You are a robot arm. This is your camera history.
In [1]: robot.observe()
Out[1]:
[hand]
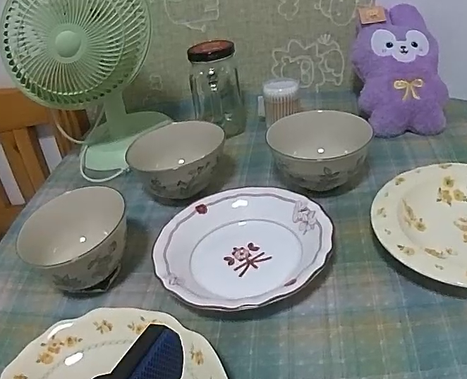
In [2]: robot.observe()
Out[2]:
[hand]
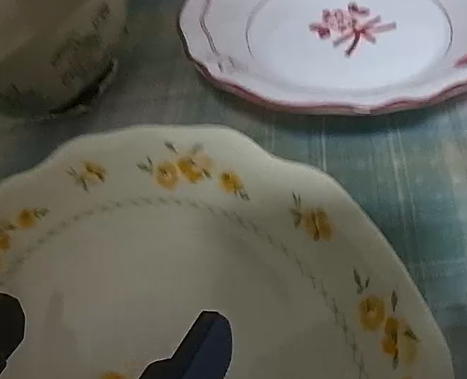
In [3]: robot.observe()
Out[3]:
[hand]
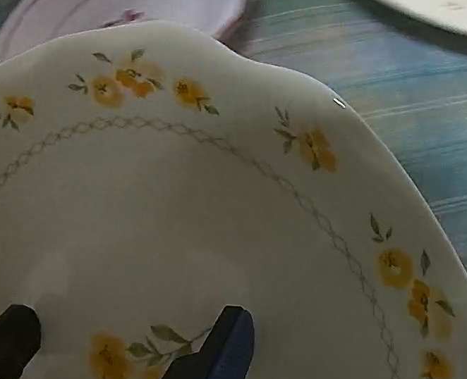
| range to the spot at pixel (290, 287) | 4.6 inches. |
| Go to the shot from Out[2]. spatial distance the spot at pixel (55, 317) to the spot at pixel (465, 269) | 6.5 inches. |
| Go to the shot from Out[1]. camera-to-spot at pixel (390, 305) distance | 13.9 inches. |
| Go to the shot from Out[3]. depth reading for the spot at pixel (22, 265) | 5.7 inches. |
